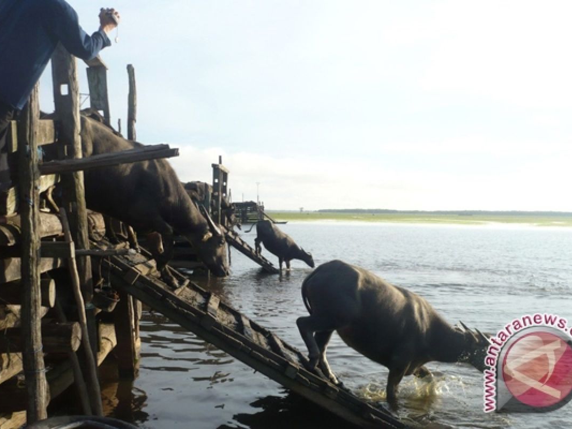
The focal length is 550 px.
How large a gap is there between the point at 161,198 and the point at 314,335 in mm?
3201

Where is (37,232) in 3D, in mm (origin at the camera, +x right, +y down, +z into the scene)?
(-2007, 145, 4439)

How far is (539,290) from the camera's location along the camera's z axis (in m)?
23.6

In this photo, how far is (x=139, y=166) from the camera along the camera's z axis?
312 inches

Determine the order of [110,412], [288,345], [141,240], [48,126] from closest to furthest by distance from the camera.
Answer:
[48,126] → [110,412] → [288,345] → [141,240]

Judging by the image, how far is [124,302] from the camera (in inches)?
316

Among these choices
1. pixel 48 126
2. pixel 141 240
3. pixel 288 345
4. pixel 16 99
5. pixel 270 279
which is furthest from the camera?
pixel 270 279

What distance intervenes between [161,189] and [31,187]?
391 cm

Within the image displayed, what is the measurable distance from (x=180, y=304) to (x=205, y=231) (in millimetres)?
2837

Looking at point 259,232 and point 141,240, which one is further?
point 259,232

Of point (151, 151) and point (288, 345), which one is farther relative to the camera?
point (288, 345)

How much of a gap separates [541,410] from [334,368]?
342 cm

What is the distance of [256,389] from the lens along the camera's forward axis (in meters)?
8.50

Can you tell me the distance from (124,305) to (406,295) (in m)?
4.31

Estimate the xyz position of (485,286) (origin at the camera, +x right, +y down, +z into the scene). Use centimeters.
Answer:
(882, 316, 2440)

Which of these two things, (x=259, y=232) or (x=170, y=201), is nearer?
(x=170, y=201)

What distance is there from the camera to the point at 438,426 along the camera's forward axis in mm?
7559

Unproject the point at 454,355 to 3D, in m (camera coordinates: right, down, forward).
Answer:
(2.68, 2.24, 8.78)

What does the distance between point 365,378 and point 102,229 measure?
5.04 meters

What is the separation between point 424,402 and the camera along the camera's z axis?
8.51 metres

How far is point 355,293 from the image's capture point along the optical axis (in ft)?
26.3

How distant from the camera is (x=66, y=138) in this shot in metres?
5.66

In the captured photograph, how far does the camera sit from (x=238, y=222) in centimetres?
3563
